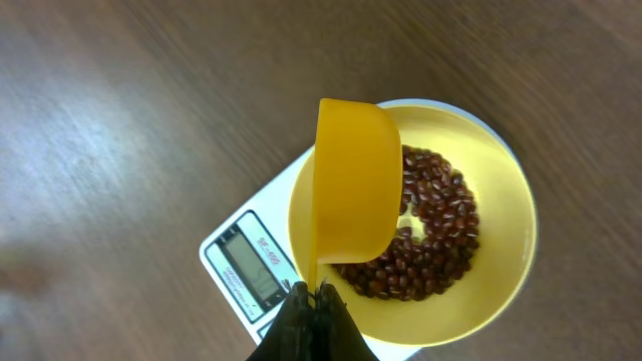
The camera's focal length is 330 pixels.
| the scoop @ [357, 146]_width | 1.1in |
